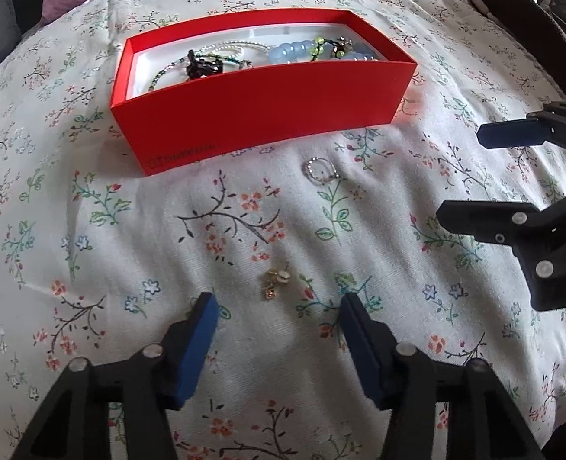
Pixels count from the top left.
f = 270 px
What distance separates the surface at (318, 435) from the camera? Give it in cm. The camera is 9.3 centimeters from the surface at (318, 435).
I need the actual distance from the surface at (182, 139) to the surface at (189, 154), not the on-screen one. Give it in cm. Best guess: 1.3 centimeters.
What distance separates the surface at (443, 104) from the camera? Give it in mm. Depth: 189 millimeters.
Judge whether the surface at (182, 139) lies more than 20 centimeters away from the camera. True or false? false
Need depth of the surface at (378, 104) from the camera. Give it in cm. I'd say 15.7 centimeters.
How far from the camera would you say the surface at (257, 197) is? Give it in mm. 141 millimeters from the camera.
